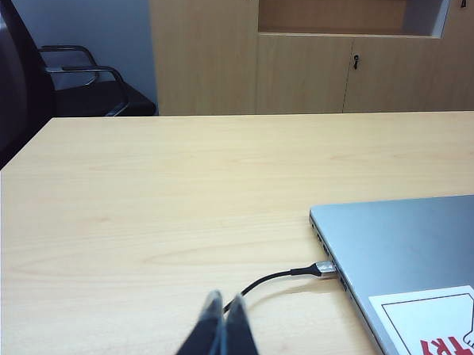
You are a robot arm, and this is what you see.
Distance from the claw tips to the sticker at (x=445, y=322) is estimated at 237 mm.
